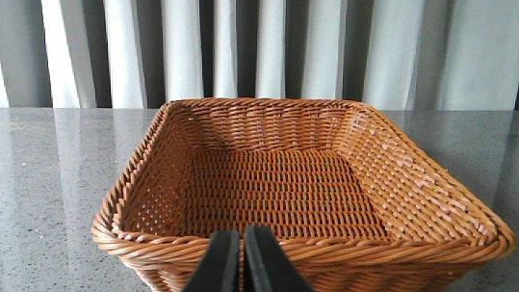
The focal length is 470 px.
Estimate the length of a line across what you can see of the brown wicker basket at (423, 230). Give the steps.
Real size ≈ 24.8 cm
Edges: (105, 198), (500, 218)
Size in pixels = √((500 - 105)² + (218 - 198)²) = 396 px
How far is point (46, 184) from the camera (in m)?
0.492
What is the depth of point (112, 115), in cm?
72.9
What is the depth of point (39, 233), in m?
0.397
